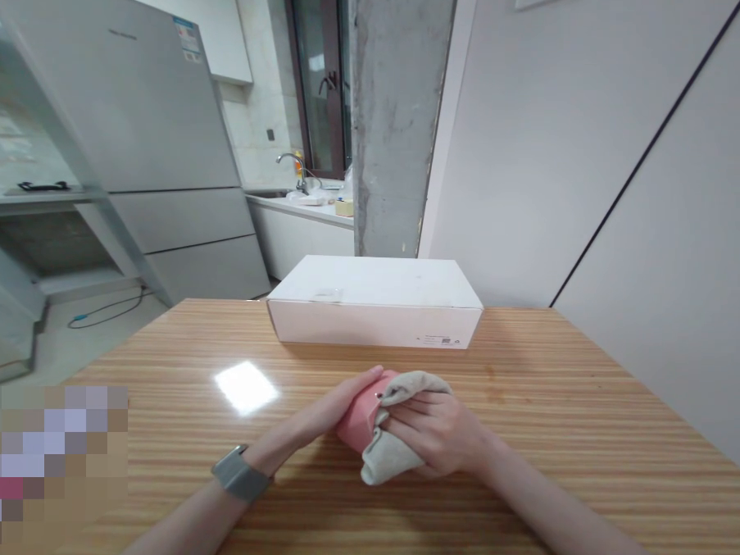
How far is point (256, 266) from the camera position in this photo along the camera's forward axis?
171.2cm

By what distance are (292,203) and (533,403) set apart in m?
1.316

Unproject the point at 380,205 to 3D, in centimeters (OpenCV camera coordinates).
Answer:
(3.3, -27.9, 74.7)

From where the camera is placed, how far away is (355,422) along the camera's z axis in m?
0.251

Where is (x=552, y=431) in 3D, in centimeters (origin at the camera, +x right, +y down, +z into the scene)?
(23.2, 25.9, 31.4)

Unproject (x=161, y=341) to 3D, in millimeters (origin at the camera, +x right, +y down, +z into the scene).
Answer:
(-377, 153, 484)

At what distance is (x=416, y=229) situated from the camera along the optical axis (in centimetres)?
69.4

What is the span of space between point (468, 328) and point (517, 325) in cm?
18.2

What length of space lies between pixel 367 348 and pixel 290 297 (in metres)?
0.185

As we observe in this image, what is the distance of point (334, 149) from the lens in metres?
1.833

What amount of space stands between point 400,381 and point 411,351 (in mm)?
211

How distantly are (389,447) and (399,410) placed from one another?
0.141 feet

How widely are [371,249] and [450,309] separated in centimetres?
52.6

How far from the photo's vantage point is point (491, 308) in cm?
59.2

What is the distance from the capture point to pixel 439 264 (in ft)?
1.822

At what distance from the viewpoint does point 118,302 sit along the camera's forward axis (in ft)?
6.297

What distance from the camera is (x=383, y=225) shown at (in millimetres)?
778

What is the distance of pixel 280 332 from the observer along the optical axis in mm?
467

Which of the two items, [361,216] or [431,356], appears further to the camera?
[361,216]
